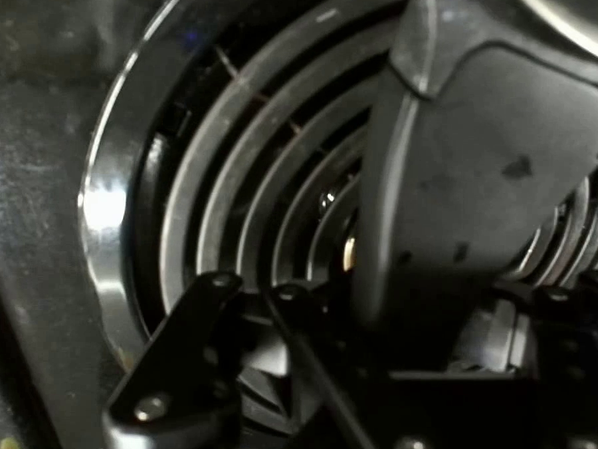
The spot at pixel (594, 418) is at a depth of 7.4 cm.
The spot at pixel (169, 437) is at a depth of 8.2 cm.
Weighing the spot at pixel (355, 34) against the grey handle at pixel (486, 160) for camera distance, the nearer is the grey handle at pixel (486, 160).
